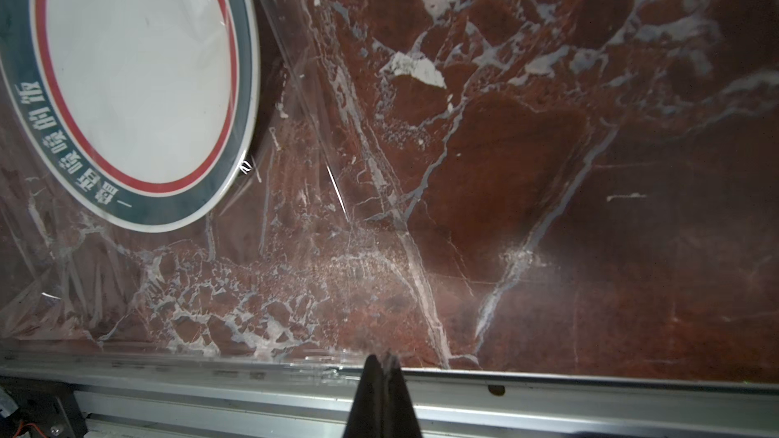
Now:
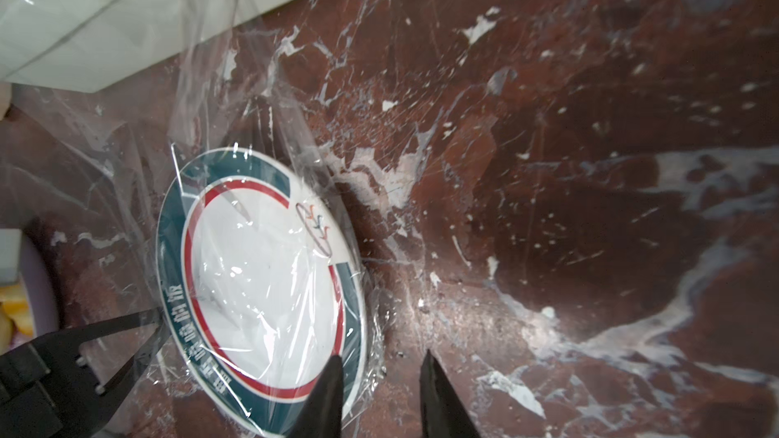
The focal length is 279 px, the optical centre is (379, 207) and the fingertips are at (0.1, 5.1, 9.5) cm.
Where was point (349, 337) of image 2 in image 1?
[242, 61]
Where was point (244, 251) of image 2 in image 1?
out of view
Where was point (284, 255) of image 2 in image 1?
out of view
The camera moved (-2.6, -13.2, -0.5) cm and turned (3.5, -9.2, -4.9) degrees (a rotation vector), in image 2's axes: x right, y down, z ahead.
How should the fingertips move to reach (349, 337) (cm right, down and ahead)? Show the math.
Match in image 1: (242, 61)
Lens distortion: small
Without the rotation = (242, 61) rotated by (-3.5, 9.2, 4.9) degrees = (308, 81)
Shift in y = 81 - 337 = -256 px
Pixels from centre = 81 - 207 = -126 px
Depth = (focal length * move down - pixels from centre * move ahead) / shift = (279 * (-13.2) - (-126) * (-0.5)) / (-256) = (-3682.8 - 63) / (-256) = -3745.8 / (-256) = 14.6 cm
Right of the camera: about -1.6 cm
Down from the camera: about 6.3 cm
From the fingertips = (right, down, depth) - fingertips = (-1.6, 6.3, 14.6) - (0.1, 5.1, 9.5) = (-1.7, 1.2, 5.1) cm
Would closing now pinch that exact spot? no
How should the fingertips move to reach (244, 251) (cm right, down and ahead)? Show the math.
Match in image 1: out of view, so can't triangulate
Depth: about 19.1 cm
Right of the camera: about -9.3 cm
Down from the camera: about 2.8 cm
From the fingertips = (right, down, depth) - fingertips = (-9.3, 2.8, 19.1) - (0.1, 5.1, 9.5) = (-9.4, -2.3, 9.6) cm
Would closing now pinch that exact spot? no
